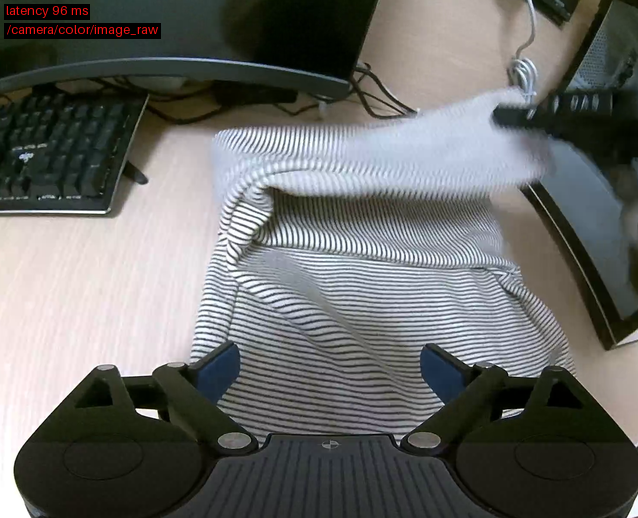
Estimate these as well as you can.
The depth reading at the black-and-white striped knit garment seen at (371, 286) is 22.6 centimetres.
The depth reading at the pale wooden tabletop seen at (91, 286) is 17.6 centimetres.
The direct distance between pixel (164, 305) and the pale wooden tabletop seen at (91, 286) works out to 5.7 centimetres.
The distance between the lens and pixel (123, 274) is 18.9 centimetres.
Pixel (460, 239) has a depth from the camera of 28.3 centimetres.
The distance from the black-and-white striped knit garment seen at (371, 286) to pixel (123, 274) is 17.4 centimetres.
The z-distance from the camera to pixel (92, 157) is 20.3 centimetres.
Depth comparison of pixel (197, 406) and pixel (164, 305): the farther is pixel (164, 305).
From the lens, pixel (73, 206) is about 19.4 centimetres away.
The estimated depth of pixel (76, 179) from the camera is 19.4 centimetres.
